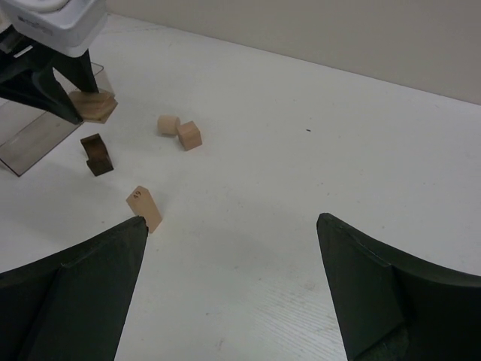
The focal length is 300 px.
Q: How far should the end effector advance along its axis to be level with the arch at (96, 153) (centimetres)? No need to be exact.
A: Around 25 centimetres to go.
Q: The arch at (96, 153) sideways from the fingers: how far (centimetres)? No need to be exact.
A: Should be 22 centimetres to the left.
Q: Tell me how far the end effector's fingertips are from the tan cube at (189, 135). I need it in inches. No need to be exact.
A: The tan cube at (189, 135) is 13 inches away.
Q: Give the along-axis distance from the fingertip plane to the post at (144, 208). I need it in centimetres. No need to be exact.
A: About 13 centimetres.
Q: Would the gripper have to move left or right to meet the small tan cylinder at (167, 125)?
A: Left.
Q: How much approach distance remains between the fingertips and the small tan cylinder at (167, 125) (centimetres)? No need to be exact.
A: Roughly 30 centimetres.
